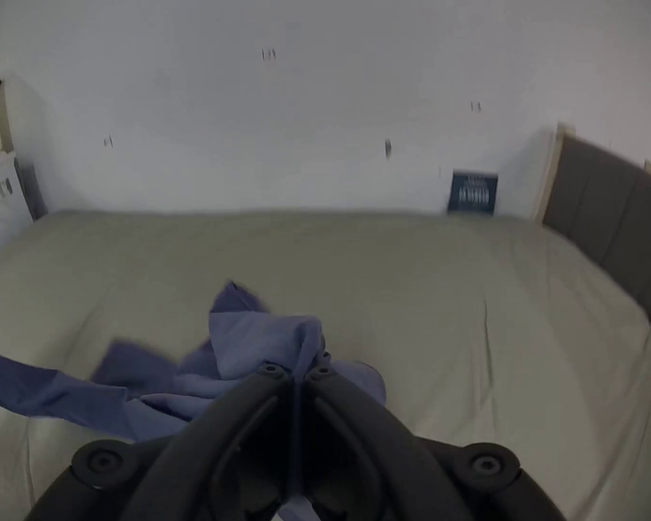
Question: Work out which of point (242, 424) and point (258, 27) is closer to the camera.
Answer: point (242, 424)

Question: What is the distance between the camera and point (298, 102) (inches)? Digits only.
Answer: 26.2

Question: I need to know which of point (96, 89) and point (511, 364) is farther from the camera.
Answer: point (96, 89)

Question: In this photo, does point (428, 221) lie less than 10 inches from the point the shot was taken from? True or false?
Answer: false

